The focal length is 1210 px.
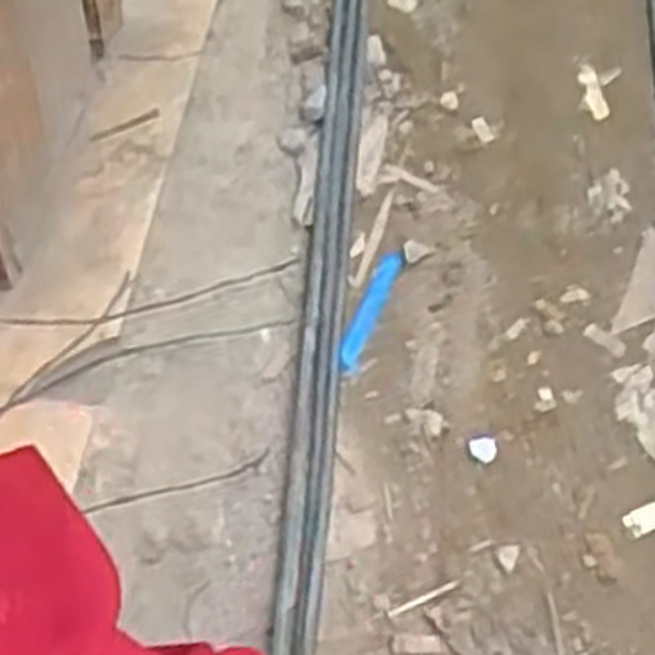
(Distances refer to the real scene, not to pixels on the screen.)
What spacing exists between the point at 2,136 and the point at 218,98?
8.32 inches

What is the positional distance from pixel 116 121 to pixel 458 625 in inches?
15.26

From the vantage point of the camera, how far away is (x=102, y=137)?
0.79m

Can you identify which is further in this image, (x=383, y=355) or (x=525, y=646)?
(x=383, y=355)

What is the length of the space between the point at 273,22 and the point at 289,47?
27mm

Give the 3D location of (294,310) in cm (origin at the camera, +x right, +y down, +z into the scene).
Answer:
(-2.1, -1.1, 78.6)

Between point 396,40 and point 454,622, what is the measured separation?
1.453 feet

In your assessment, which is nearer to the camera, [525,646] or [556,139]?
[525,646]

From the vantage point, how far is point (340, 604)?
27.29 inches

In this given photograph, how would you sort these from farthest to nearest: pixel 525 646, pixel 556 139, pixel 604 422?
1. pixel 556 139
2. pixel 604 422
3. pixel 525 646

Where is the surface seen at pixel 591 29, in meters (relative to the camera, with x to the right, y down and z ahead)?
(0.201, -0.227, 0.912)

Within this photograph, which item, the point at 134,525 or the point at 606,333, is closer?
the point at 134,525

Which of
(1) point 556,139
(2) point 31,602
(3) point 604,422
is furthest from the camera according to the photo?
(1) point 556,139

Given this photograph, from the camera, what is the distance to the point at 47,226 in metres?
0.74

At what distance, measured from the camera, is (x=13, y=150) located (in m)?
0.68

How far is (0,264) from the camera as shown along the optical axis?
71.2cm

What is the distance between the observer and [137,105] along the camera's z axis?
813 millimetres

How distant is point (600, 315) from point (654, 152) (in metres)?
0.14

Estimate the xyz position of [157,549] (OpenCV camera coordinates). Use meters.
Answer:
(-0.095, 0.124, 0.685)

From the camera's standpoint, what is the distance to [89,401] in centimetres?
69.3

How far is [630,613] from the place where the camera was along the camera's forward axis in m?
0.69

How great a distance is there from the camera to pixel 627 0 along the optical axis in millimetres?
929
